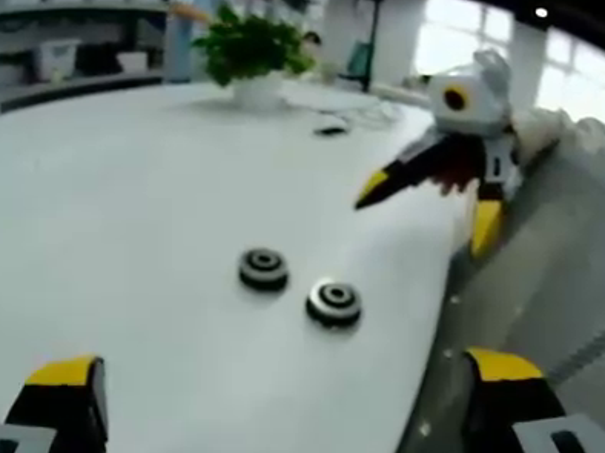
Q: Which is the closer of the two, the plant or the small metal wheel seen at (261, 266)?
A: the small metal wheel
